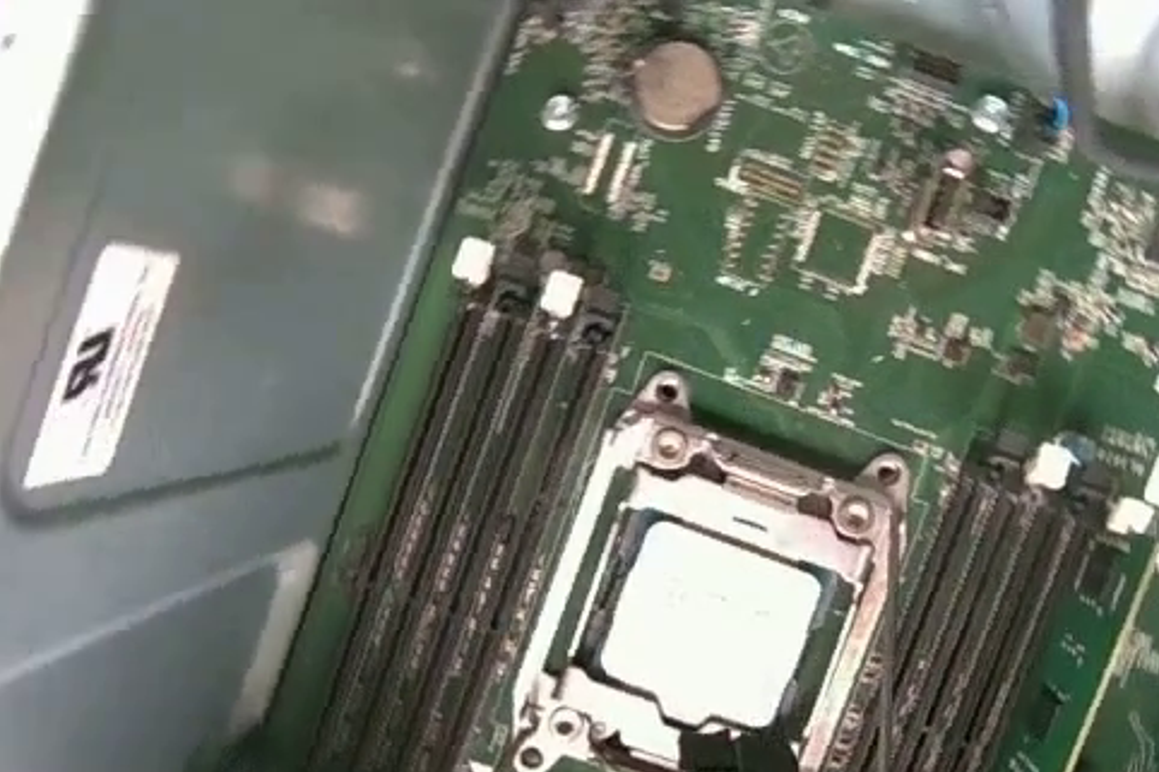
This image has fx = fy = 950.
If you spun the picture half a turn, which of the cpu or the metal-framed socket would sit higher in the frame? the cpu
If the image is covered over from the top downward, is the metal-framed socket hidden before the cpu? yes
